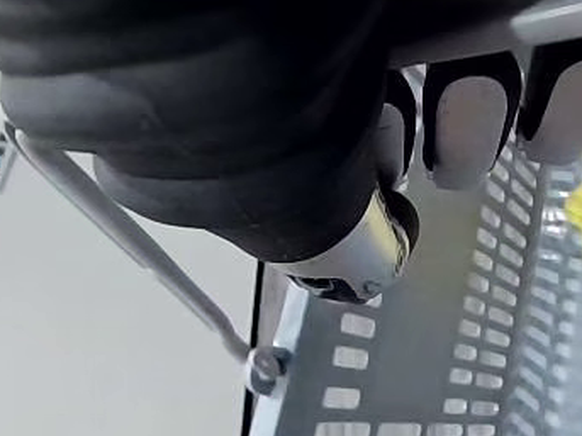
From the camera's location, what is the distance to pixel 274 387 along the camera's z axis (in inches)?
7.27

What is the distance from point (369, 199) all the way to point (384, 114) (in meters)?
0.02

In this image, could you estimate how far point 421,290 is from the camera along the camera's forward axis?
0.24 meters

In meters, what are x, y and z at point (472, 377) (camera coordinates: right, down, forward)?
(0.100, 0.088, 0.268)

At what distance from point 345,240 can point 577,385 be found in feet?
0.81

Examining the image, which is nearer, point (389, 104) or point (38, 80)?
point (38, 80)

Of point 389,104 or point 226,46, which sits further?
point 389,104

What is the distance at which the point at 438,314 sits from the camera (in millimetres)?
249

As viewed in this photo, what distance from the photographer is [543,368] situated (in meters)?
0.28

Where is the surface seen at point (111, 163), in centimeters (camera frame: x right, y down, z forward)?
(-2.1, -0.6, 6.6)

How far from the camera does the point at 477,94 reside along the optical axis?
89 millimetres

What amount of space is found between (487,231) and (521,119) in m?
0.19

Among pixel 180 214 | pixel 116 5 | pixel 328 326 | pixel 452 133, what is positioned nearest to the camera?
pixel 116 5

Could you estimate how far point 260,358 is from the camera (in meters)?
0.18

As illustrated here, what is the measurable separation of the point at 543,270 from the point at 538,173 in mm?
60

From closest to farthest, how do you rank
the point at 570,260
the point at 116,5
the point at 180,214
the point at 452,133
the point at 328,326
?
the point at 116,5 < the point at 180,214 < the point at 452,133 < the point at 328,326 < the point at 570,260

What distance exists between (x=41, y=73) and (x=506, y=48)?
5.6 centimetres

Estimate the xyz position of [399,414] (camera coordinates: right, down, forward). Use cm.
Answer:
(5.1, 9.3, 23.3)

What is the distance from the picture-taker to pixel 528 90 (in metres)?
0.09

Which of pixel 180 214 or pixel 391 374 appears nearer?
pixel 180 214

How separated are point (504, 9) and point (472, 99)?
0.087 feet

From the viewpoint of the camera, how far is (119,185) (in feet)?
0.23

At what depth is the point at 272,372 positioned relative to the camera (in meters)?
0.18
